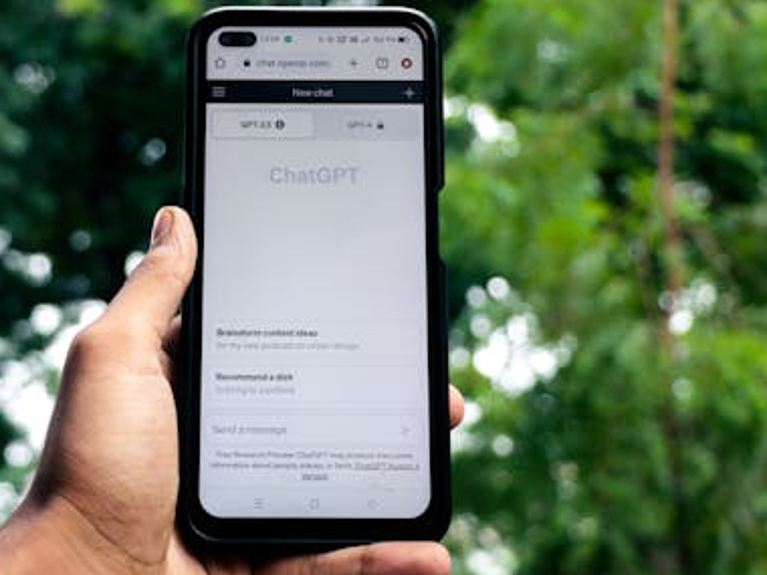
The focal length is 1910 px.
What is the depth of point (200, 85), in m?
0.603
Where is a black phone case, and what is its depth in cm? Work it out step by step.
Pixel: (190, 311)
Opposite edges: (311, 549), (315, 9)
Apparent size = sqrt((315 - 311)**2 + (549 - 9)**2) = 540 px
True size ~ 16.2 cm
Depth = focal length * true size / apparent size = 1910 * 16.2 / 540 = 57.3 cm
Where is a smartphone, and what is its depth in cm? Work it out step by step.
Pixel: (313, 279)
Opposite edges: (313, 9), (313, 545)
Apparent size = 545 - 9 = 536 px
True size ~ 16.5 cm
Depth = focal length * true size / apparent size = 1910 * 16.5 / 536 = 58.8 cm
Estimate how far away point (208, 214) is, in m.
0.593
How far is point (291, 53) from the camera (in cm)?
60.5
